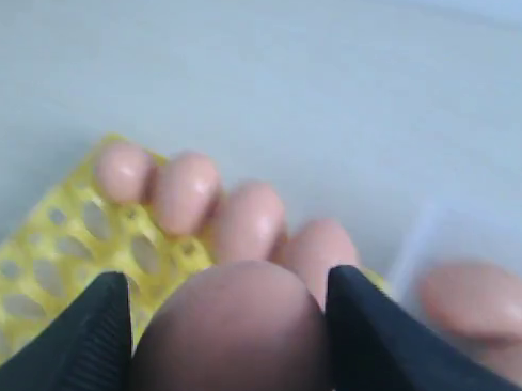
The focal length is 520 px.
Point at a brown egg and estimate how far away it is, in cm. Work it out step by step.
Position in the image: (232, 359)
Edge pixels: (137, 349), (329, 349)
Span in pixels = 329 − 137 = 192 px
Real span ≈ 3.7 cm
Depth = focal length × real span / span in pixels = 520 × 3.7 / 192 = 10.0 cm
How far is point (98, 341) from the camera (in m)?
0.09
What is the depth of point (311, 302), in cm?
10.7
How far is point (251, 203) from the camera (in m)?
0.30
